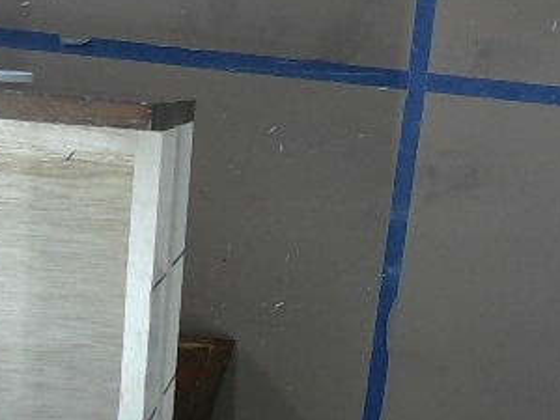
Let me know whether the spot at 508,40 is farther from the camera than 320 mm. yes
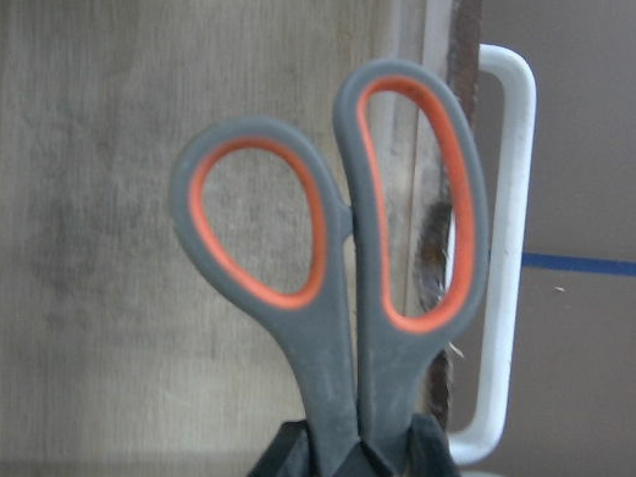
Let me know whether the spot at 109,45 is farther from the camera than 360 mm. no
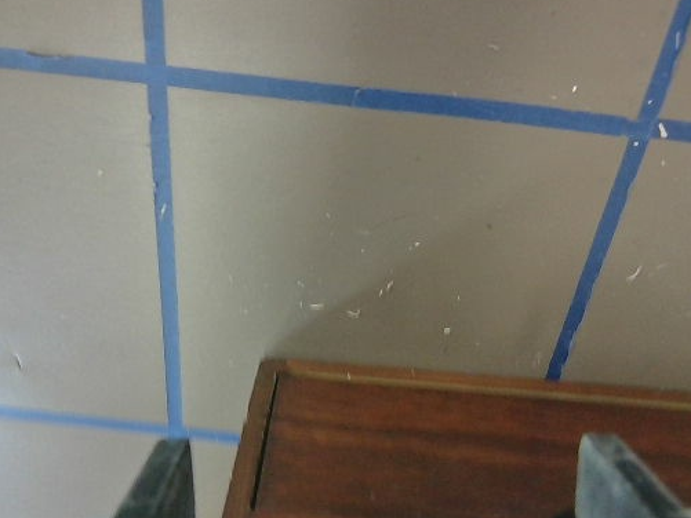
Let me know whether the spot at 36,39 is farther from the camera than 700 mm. no
